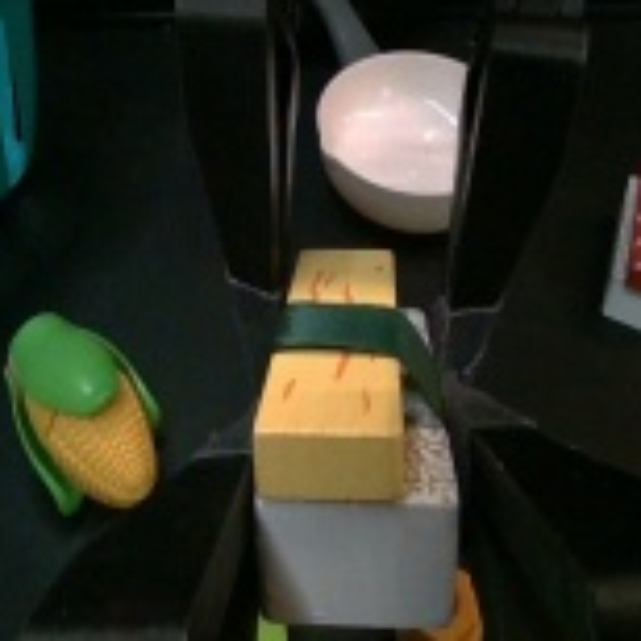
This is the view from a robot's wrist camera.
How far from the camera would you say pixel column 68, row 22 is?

49.2 cm, roughly.

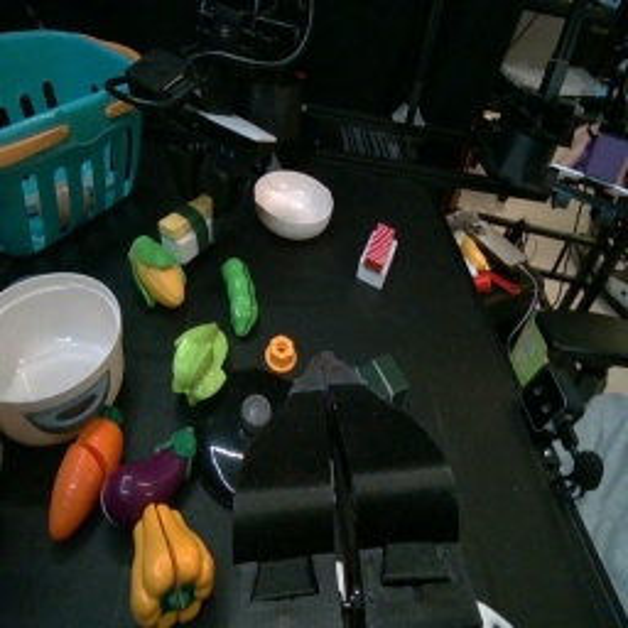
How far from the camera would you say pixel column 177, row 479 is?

29.7 cm, roughly.

